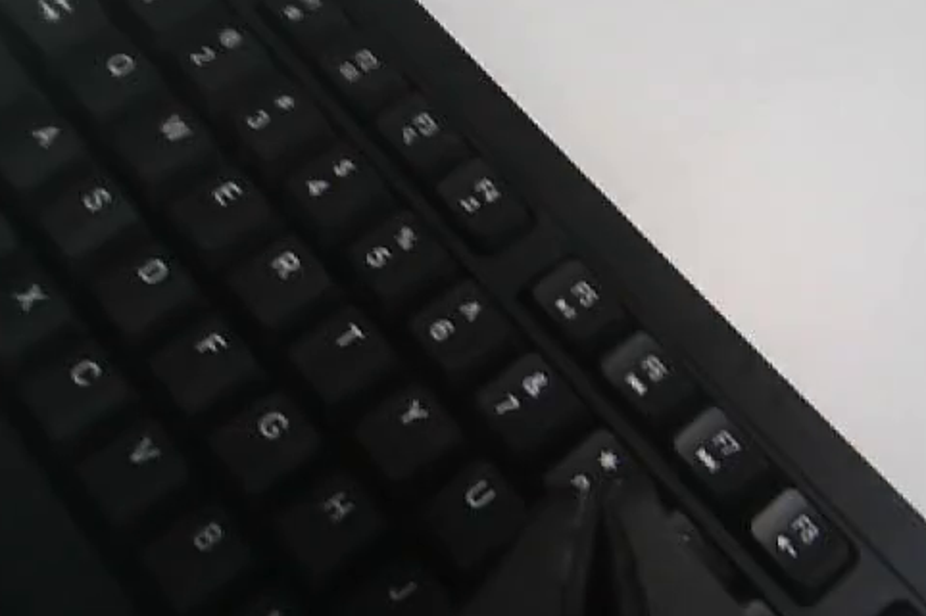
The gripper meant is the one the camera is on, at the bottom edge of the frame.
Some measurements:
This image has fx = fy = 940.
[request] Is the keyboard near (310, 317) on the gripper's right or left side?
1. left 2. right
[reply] 1. left
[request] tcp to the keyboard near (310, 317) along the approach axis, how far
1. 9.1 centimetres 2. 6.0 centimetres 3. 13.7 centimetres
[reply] 2. 6.0 centimetres
